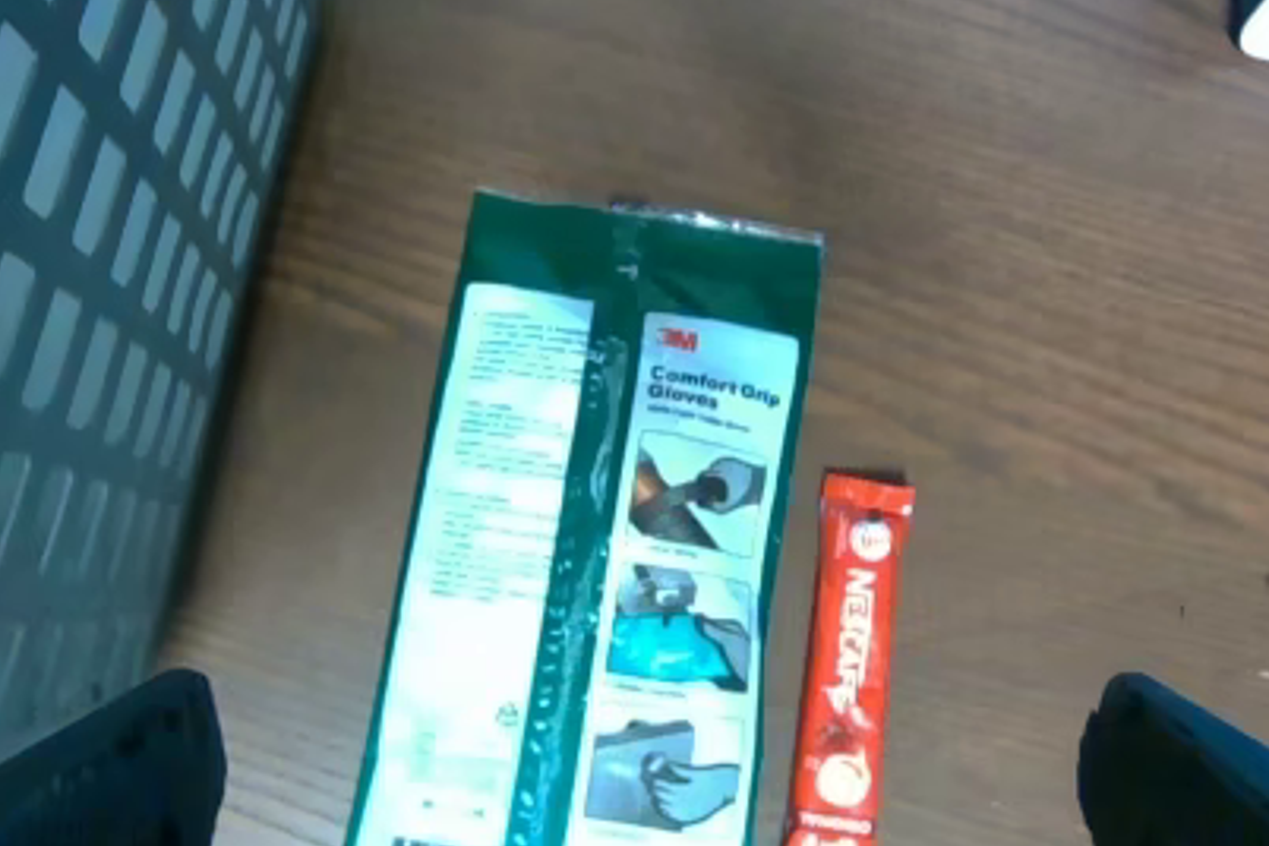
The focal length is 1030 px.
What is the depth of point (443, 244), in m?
0.402
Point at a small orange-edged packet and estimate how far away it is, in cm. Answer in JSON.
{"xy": [879, 509], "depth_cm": 38.0}
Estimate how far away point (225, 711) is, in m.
0.355
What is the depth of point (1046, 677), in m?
0.374
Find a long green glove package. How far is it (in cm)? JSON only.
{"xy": [557, 787], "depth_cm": 34.2}
